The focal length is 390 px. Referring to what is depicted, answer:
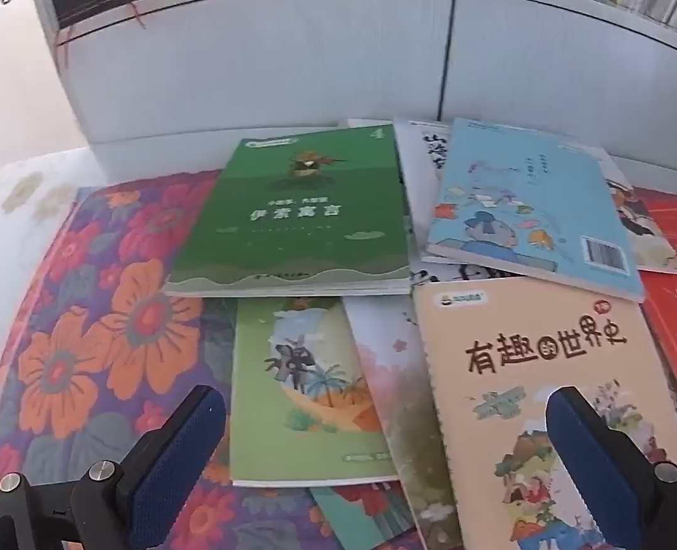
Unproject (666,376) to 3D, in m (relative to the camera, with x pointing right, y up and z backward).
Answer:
(0.239, -0.076, -0.200)

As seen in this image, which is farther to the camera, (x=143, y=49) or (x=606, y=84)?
(x=143, y=49)

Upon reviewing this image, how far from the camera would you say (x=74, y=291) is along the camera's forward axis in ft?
0.953

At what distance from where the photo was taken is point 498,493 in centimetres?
16.9

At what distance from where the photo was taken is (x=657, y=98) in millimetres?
300

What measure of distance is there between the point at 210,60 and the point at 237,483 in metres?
0.402

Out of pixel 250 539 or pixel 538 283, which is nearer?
pixel 250 539

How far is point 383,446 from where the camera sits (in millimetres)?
200

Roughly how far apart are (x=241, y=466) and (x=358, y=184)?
22.4cm

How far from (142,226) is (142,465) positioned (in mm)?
309

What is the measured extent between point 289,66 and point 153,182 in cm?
19.1

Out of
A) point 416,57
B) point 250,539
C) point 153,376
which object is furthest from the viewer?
point 416,57

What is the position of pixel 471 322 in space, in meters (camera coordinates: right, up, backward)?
(0.083, -0.030, -0.231)

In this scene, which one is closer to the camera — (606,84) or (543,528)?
(543,528)

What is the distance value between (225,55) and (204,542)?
436mm

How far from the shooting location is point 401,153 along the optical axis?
13.20 inches

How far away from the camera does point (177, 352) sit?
0.829 feet

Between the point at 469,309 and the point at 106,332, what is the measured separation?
0.896 feet

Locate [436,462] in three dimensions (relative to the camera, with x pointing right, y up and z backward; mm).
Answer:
(52, -103, -189)

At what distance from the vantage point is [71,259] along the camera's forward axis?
314mm

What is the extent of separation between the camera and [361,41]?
338 millimetres

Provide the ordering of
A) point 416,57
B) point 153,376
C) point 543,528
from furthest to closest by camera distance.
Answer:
point 416,57, point 153,376, point 543,528

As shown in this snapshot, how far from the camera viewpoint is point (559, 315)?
0.230 m
